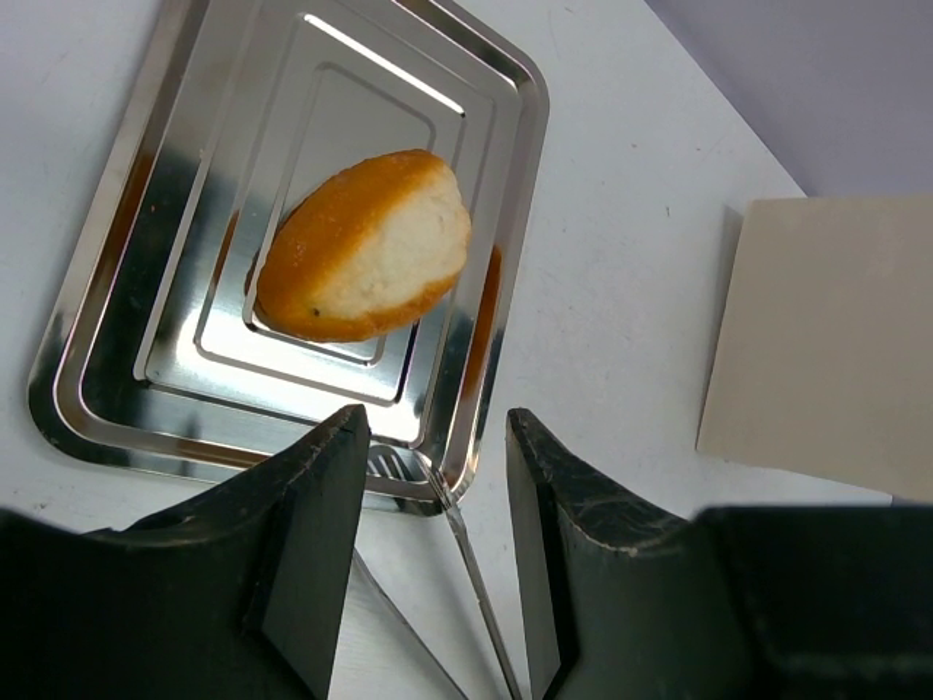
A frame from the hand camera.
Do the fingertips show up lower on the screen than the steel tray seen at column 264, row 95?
Yes
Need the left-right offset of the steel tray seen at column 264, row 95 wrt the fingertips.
Left by 11.1cm
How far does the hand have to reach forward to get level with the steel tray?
25.3cm
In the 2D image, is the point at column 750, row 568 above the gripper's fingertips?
No
